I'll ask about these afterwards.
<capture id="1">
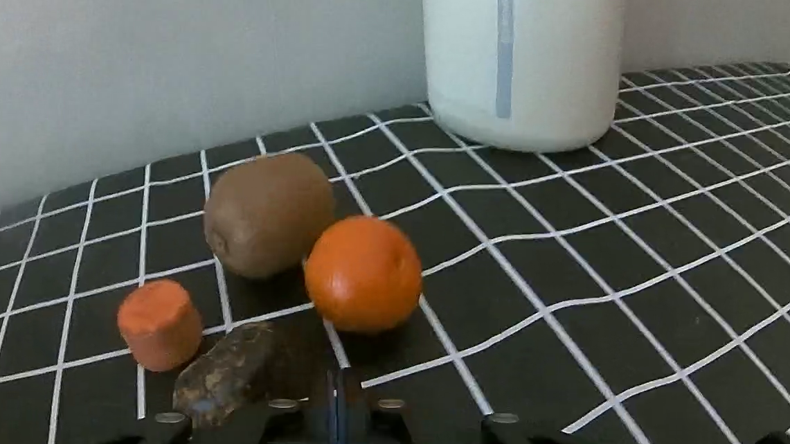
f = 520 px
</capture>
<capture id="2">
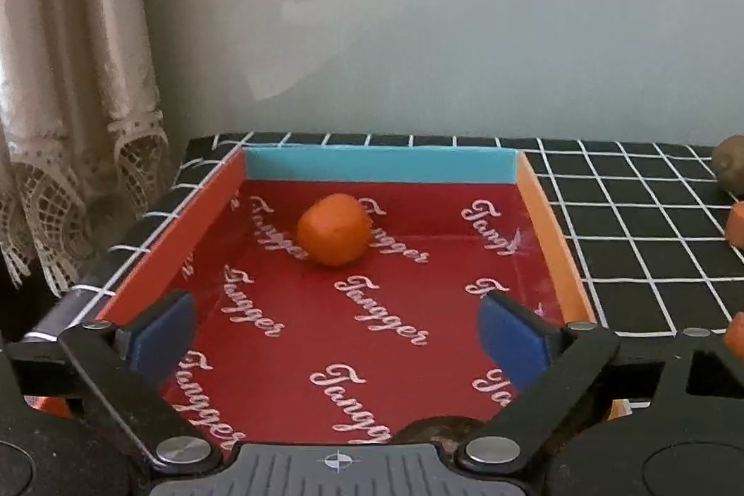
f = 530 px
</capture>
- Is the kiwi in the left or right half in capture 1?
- left
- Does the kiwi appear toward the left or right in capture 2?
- right
